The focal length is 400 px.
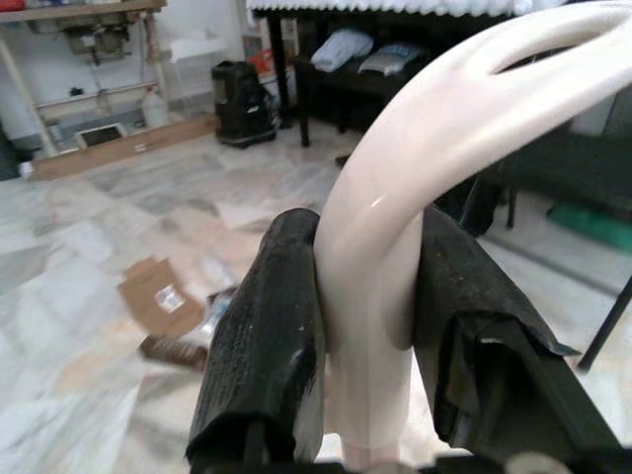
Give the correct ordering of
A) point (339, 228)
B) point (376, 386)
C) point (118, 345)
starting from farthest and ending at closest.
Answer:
point (118, 345)
point (376, 386)
point (339, 228)

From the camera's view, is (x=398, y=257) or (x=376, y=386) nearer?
(x=398, y=257)

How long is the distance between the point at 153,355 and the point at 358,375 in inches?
41.21

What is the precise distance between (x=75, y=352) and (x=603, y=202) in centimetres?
130.4

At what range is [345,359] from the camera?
79mm

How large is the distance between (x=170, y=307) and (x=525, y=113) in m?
1.186

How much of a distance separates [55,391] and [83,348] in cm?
12.6

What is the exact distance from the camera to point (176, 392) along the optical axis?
0.926 meters

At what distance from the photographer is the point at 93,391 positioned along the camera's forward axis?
0.945 m

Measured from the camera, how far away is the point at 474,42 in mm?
74

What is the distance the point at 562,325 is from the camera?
3.326 feet

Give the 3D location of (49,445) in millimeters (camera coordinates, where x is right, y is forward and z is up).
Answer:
(-568, 851, -455)

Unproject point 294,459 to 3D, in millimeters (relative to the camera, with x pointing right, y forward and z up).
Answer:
(-4, 69, -39)

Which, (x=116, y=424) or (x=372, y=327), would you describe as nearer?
(x=372, y=327)

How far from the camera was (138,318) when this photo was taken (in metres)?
1.113

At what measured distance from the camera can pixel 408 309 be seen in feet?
0.246

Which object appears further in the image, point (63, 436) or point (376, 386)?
point (63, 436)

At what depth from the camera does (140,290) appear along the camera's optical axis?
1.128 meters

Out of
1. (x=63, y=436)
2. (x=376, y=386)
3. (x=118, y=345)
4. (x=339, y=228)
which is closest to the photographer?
(x=339, y=228)

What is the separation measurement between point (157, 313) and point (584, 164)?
1137 millimetres

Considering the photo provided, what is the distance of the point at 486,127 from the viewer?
0.239ft

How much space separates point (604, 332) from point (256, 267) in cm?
106.8

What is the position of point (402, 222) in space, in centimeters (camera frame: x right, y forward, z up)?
(1.3, 6.0, 0.1)
